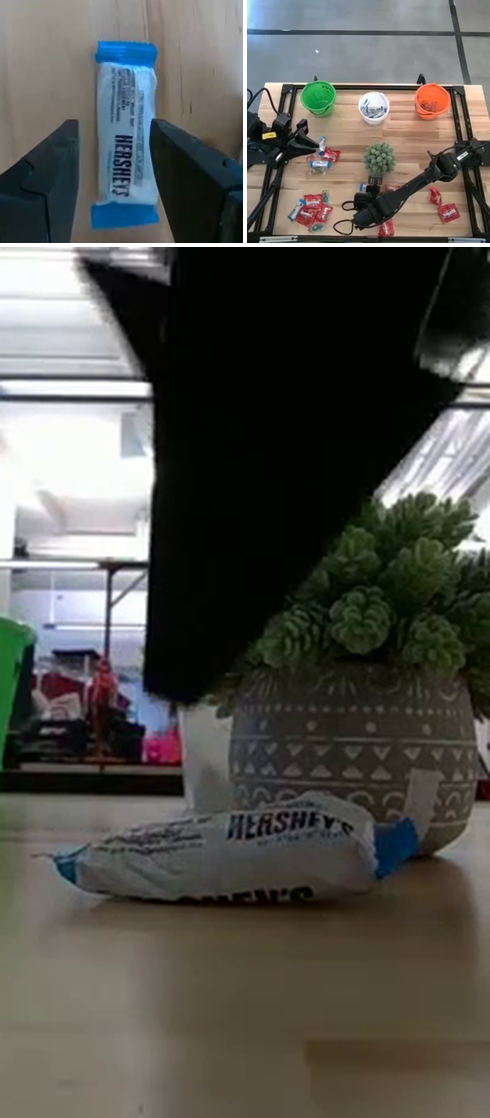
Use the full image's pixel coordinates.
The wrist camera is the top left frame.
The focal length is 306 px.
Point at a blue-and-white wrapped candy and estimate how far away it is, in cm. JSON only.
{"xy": [126, 131], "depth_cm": 14.5}
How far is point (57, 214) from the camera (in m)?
0.066
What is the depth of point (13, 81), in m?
0.145
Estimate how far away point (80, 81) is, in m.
0.156
